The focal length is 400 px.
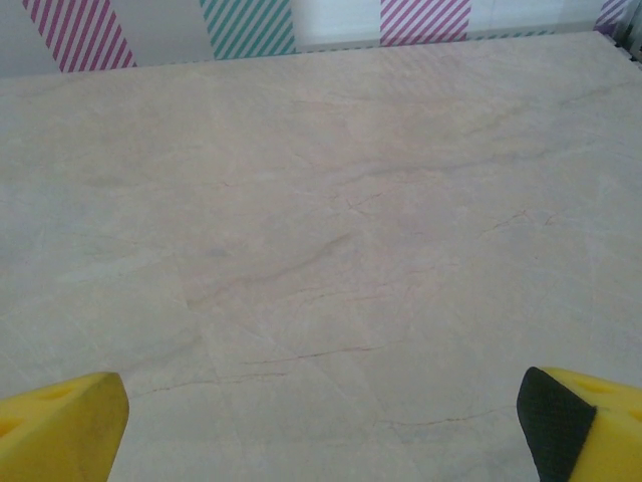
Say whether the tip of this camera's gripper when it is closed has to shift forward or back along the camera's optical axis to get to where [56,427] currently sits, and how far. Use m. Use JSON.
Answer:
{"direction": "back", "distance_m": 0.022}

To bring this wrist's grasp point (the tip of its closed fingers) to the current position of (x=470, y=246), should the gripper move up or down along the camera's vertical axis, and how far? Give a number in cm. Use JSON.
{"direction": "up", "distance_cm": 3.3}

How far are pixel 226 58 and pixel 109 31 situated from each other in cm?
11.8

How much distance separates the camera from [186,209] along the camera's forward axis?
0.825 ft

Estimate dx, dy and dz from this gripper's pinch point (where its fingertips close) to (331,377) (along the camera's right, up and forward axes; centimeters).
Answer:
(0.5, -2.4, 7.9)

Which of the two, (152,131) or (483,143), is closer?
(483,143)

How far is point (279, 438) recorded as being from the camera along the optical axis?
0.157m

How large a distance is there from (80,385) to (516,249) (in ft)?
0.662

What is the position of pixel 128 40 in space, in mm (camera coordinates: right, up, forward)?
(-194, 209, 405)

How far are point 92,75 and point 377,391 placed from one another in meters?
0.415

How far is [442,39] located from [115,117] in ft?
1.066

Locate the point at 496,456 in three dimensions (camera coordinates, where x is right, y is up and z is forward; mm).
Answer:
(67, -80, 146)

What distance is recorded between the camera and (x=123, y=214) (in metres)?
0.253

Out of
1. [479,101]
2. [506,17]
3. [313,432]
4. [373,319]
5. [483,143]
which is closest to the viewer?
[313,432]

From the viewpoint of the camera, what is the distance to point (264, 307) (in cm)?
19.8

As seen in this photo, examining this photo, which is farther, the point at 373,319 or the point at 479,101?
the point at 479,101

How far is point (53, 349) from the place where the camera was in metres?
0.192

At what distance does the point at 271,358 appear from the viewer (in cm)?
17.9

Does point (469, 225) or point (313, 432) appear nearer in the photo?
point (313, 432)

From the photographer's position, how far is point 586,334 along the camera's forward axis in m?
0.174

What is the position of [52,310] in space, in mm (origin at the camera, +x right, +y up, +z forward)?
(-140, -36, 208)

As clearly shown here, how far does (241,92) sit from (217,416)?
0.899 ft

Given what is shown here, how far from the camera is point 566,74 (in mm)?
321

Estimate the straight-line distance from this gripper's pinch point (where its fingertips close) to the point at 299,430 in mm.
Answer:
78

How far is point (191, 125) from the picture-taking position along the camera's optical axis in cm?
31.8

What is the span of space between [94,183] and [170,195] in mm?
63

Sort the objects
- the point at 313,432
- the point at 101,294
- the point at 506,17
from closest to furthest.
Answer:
the point at 313,432, the point at 101,294, the point at 506,17
